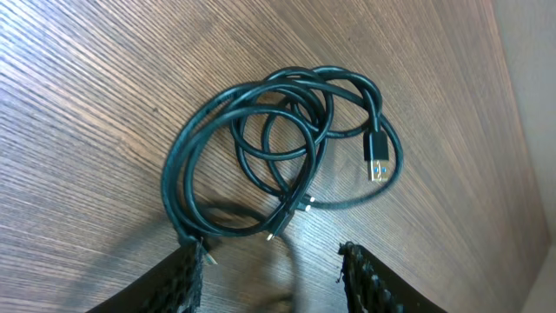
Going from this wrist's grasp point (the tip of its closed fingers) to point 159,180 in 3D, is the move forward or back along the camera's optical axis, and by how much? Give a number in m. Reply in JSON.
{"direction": "forward", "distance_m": 0.082}

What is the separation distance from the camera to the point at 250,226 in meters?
0.22

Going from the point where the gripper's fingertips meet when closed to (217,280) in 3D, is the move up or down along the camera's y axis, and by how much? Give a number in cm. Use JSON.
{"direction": "down", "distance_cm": 6.1}

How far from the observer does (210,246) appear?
8.14 inches

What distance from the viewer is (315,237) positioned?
0.27 m

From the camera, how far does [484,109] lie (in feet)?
1.31

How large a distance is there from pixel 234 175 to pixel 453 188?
0.34 m

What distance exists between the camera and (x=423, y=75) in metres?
0.30

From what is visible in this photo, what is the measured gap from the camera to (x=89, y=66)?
0.14 m

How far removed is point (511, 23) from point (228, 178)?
0.42 metres

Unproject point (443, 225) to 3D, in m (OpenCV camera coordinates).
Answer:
(0.242, 0.100, 0.410)

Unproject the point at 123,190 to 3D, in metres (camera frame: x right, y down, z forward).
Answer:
(-0.092, 0.020, 0.167)

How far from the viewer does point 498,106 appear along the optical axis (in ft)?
1.39

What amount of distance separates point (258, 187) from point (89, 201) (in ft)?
0.35

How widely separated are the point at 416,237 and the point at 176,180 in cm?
32.9

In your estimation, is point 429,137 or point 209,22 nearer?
point 209,22

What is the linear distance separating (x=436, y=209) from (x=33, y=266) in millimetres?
423

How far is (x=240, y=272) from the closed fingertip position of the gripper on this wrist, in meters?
0.15

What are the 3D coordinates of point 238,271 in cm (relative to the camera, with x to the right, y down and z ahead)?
(-3.2, 9.2, 22.6)

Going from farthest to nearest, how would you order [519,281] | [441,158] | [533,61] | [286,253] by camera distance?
1. [519,281]
2. [533,61]
3. [441,158]
4. [286,253]

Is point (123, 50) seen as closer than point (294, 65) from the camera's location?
Yes

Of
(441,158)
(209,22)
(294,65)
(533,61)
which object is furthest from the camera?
(533,61)

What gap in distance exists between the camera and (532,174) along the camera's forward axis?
582 millimetres

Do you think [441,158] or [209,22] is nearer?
[209,22]

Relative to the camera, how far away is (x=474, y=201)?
17.83 inches

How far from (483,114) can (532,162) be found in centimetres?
28.3

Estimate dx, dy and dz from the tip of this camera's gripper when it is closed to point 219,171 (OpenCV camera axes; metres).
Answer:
(-0.041, -0.024, 0.103)
